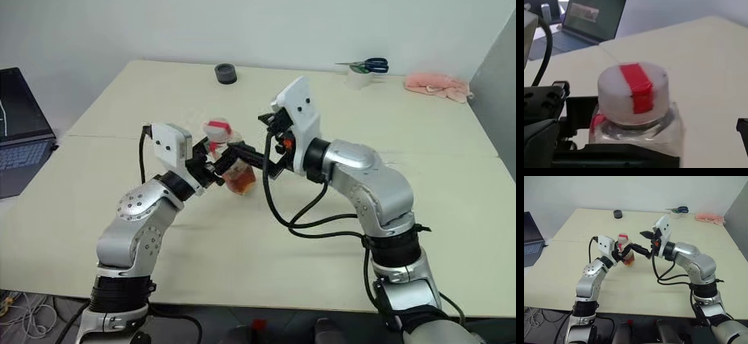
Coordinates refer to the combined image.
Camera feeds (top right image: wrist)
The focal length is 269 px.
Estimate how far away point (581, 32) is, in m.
0.991
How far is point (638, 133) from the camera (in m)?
0.132
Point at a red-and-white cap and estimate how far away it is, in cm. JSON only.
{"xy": [632, 93], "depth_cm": 12.1}
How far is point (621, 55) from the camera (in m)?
0.591
